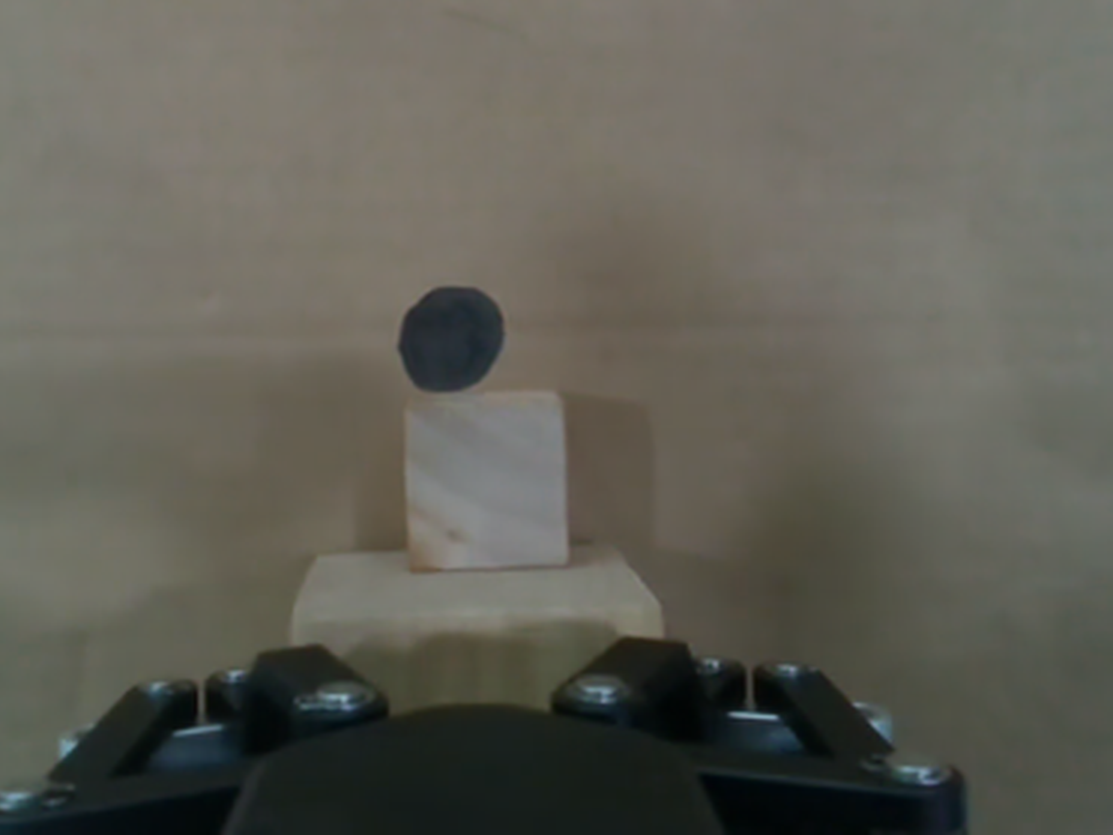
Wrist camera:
Query: Estimate the distance between the camera and the block near (489, 507). Roughly is fine. Tell me briefly.
Result: Estimated at 0.20 m.
Query: Estimate depth: the brown paper sheet near (668, 43). Roughly is fine. Tell me briefly.
Result: It's 0.28 m away.
Query: More than 0.04 m wide: is that true of the block near (489, 507)?
Result: No.
Query: What is the direct line distance between the block near (489, 507) and the brown paper sheet near (668, 43)? Roughly is fine. Tell me briefly.
Result: Estimated: 0.12 m.
